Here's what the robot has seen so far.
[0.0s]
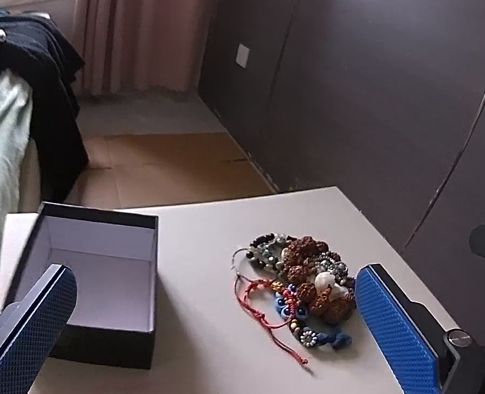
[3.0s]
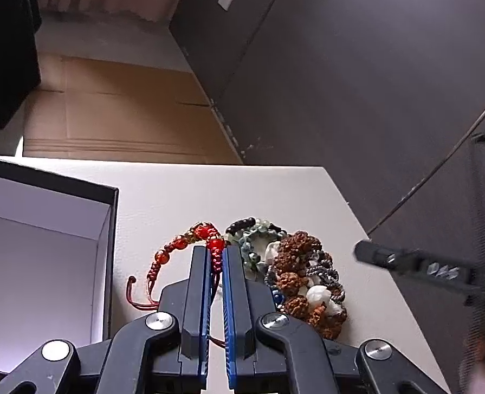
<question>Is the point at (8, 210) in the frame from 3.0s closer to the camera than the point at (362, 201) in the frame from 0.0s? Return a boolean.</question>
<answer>True</answer>
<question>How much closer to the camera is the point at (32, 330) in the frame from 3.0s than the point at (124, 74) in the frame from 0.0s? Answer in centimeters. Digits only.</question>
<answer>134.1</answer>
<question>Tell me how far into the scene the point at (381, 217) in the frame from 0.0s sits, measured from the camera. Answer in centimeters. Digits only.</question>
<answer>82.3</answer>
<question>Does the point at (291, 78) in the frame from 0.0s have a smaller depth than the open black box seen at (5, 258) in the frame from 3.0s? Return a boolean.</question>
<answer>False</answer>
